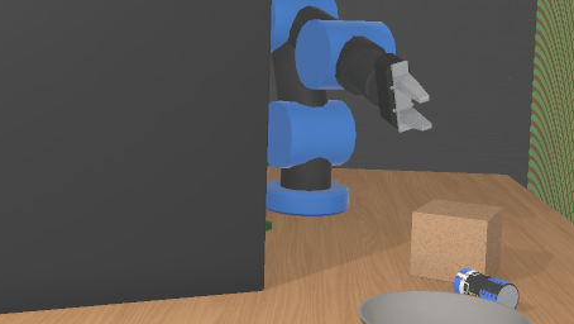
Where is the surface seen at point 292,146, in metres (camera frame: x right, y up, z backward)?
(0.008, 0.024, -1.304)

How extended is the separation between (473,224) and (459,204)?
0.084 metres

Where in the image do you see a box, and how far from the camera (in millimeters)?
(455, 239), 999 millimeters

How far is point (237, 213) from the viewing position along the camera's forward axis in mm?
919

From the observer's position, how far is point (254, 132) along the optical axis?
2.995 ft

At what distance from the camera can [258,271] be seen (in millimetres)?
940

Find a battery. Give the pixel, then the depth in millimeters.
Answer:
(486, 287), 905 millimeters

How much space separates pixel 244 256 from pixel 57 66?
28.7 centimetres

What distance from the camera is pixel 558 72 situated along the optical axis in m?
1.594

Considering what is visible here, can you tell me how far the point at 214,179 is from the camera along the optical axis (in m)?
0.903

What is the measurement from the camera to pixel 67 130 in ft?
2.730

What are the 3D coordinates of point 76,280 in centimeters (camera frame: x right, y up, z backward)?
(-21.3, -12.0, -85.9)

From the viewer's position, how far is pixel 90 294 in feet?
2.846

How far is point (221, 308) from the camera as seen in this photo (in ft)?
2.896
